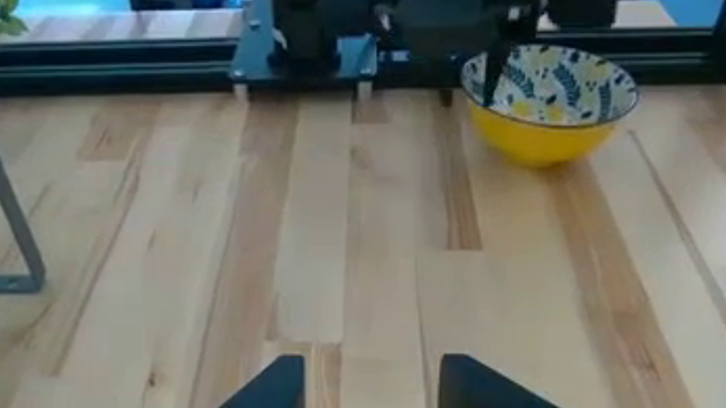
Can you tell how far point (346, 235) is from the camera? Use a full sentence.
Along the camera's viewing axis, point (346, 235) is 44.9 centimeters out.
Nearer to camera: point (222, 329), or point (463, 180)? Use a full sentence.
In the depth comparison of point (222, 329) and point (463, 180), the closer one is point (222, 329).
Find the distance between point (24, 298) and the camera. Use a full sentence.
From the look of it, point (24, 298) is 40.1 centimeters from the camera.
